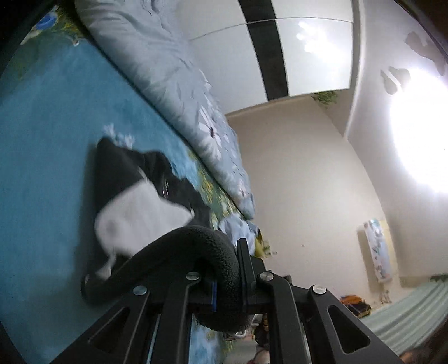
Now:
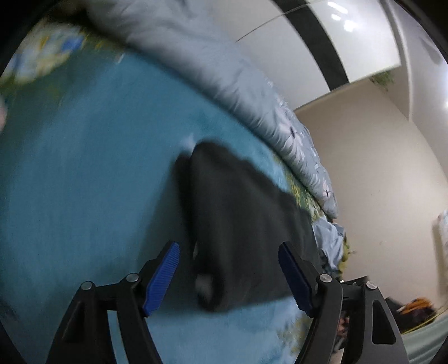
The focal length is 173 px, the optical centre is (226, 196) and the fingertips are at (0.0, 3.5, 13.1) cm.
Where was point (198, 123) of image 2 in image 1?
[122, 114]
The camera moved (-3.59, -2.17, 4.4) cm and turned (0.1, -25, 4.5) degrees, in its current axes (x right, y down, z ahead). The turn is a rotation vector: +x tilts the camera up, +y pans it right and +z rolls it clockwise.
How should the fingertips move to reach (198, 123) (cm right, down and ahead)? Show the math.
Same point in image 1: (122, 114)
Lens distortion: too large to triangulate
Depth ≈ 28.6 cm
Right of the camera ≈ -4.9 cm
Down from the camera ≈ -13.0 cm
Offset = (right, down, depth) − fingertips = (-4.9, -13.0, 28.6) − (0.0, 3.5, 13.1) = (-4.9, -16.5, 15.5) cm
Between the fingers? no
